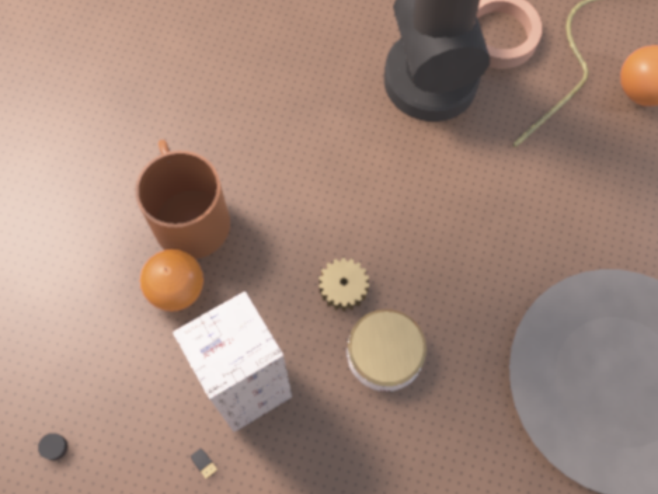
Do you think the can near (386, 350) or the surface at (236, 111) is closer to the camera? Comparing how far the can near (386, 350) and the surface at (236, 111) are from the camera, the nearer is the can near (386, 350).
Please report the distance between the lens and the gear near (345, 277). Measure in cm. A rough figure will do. Looking through the camera, the gear near (345, 277) is about 92 cm away.
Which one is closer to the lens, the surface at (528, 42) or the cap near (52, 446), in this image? Checking the surface at (528, 42) against the cap near (52, 446), the one with less depth is the cap near (52, 446).
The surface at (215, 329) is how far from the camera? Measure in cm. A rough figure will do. In this image, the depth of the surface at (215, 329) is roughly 72 cm.
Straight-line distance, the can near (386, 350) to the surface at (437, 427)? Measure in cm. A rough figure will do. A straight line from the can near (386, 350) to the surface at (437, 427) would be 10 cm long.
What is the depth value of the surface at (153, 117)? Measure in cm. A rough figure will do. Measured from the camera, the surface at (153, 117) is 101 cm away.
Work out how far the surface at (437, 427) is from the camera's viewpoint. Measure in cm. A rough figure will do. From the lens, the surface at (437, 427) is about 88 cm away.
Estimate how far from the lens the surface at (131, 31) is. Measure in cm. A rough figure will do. The surface at (131, 31) sits 106 cm from the camera.
